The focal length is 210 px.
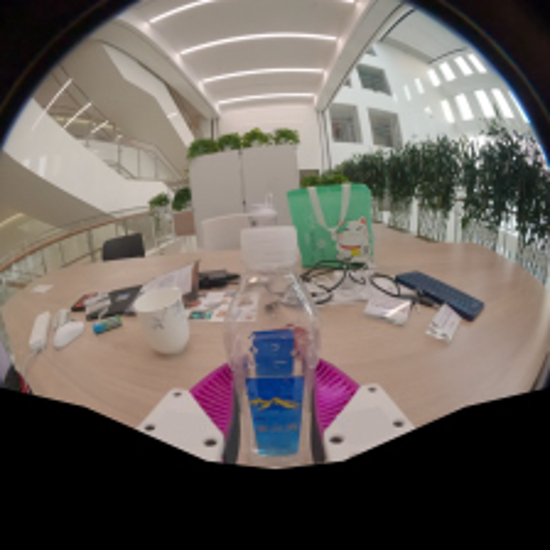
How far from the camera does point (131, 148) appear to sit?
12.347 ft

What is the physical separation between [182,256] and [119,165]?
4716mm

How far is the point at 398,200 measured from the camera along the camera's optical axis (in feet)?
9.948

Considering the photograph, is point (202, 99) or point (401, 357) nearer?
point (401, 357)

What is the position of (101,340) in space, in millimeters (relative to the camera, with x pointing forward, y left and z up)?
(331, 383, -146)

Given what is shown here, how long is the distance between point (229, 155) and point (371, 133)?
554.0 cm

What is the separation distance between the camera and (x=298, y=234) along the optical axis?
2.194 feet

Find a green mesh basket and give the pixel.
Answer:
(330, 224)

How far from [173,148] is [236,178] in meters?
4.270

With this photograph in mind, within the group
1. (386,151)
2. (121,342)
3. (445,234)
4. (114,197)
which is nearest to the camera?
(121,342)

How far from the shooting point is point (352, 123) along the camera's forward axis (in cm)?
560.7

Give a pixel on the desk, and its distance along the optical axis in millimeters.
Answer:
(369, 352), 296 millimeters

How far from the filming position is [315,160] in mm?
6844

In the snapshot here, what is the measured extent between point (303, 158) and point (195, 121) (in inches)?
174.97

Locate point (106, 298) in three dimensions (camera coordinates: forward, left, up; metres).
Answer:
(0.485, 0.506, -0.073)

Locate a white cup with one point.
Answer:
(165, 317)

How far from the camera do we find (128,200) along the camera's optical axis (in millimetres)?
3865

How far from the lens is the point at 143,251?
1454 millimetres

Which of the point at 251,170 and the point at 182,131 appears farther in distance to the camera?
the point at 182,131

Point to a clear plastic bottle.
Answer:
[273,369]

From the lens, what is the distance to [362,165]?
3.916m
